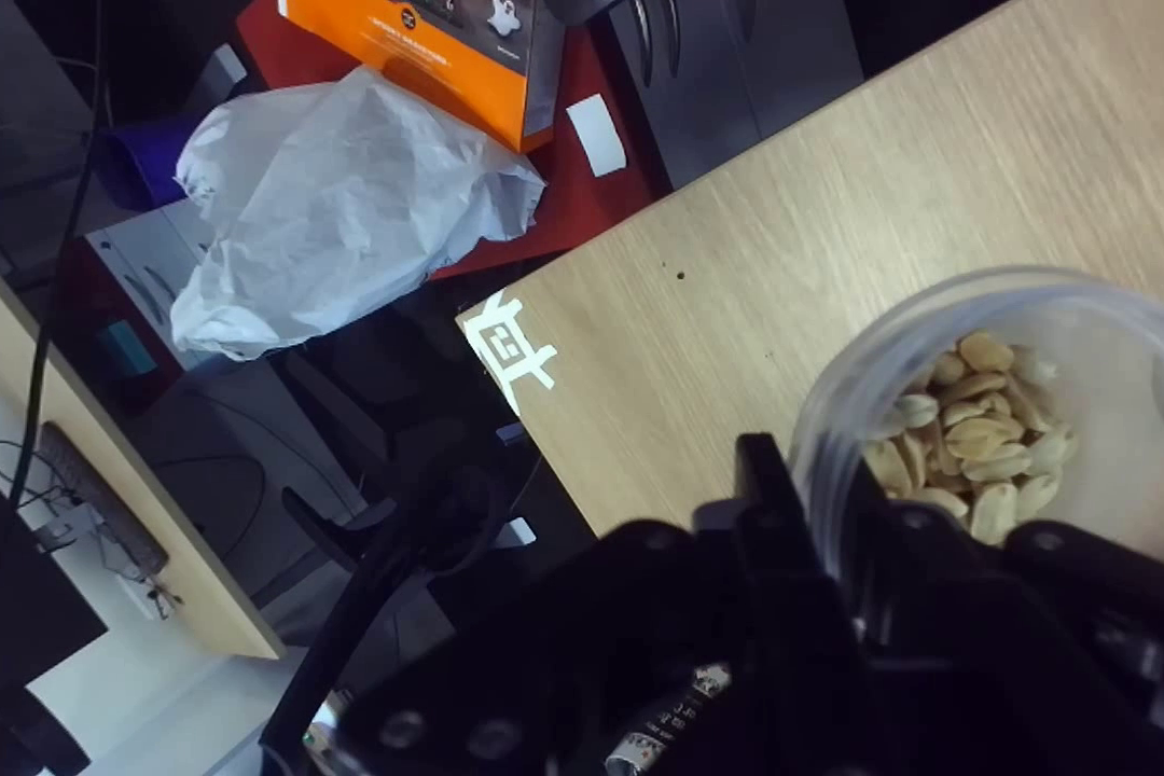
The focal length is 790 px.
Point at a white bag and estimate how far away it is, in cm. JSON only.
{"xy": [345, 184], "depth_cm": 77.9}
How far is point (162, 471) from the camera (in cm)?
242.6
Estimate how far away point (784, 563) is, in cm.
11.3
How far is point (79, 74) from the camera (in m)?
2.301
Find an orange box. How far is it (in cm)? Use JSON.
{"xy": [470, 52], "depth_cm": 76.0}
